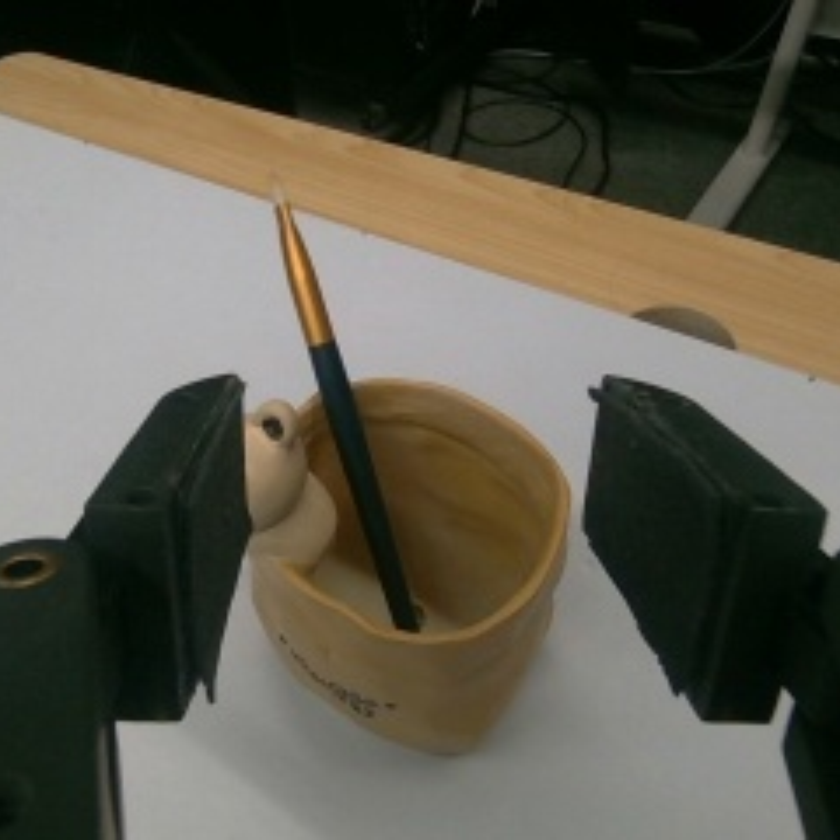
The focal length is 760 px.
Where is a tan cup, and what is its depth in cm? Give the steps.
Position in the image: (477, 491)
Opposite edges: (361, 723), (463, 396)
Size in pixels = √((463 - 361)² + (723 - 396)²) = 343 px
Physical size ≈ 8.9 cm
Distance from the camera = focal length × physical size / size in pixels = 760 × 8.9 / 343 = 19.7 cm
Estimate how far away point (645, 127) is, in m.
1.703
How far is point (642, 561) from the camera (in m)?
0.088
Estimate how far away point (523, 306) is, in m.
0.329
